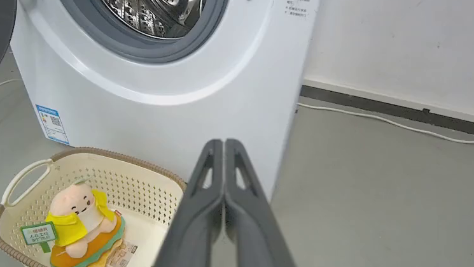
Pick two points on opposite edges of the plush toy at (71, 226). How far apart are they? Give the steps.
Real size ≈ 13.6 cm
Opposite edges: (48, 212), (112, 251)
Size in pixels = sqrt((112 - 48)^2 + (251 - 212)^2) = 75 px
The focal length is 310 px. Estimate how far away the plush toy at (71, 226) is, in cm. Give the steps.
Distance = focal length * real size / size in pixels = 310 * 13.6 / 75 = 56.2 cm
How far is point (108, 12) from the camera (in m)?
0.62
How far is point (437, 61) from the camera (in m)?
0.88
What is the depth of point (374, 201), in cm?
75.5
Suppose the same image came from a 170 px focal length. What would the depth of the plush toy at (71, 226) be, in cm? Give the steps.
Distance = focal length * real size / size in pixels = 170 * 13.6 / 75 = 30.8 cm
